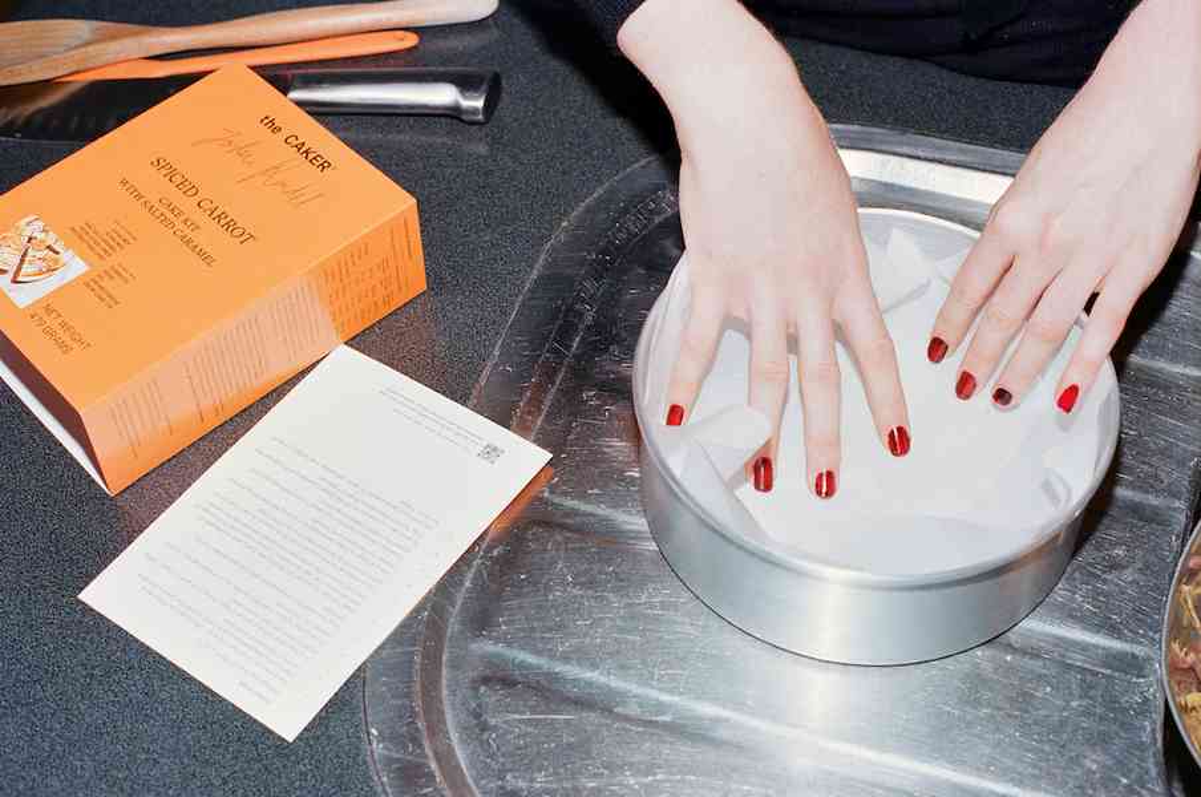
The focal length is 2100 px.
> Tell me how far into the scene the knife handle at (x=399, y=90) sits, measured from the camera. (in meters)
Approximately 1.083 m
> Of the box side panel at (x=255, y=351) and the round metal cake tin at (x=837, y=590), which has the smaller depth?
The round metal cake tin
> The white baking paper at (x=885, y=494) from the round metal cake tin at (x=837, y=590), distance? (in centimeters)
Approximately 8.0 cm
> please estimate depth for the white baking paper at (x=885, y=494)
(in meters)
Approximately 0.889 m
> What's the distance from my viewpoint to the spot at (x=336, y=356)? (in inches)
Approximately 38.8 in
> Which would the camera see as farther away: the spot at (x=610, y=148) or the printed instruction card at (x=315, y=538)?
The spot at (x=610, y=148)
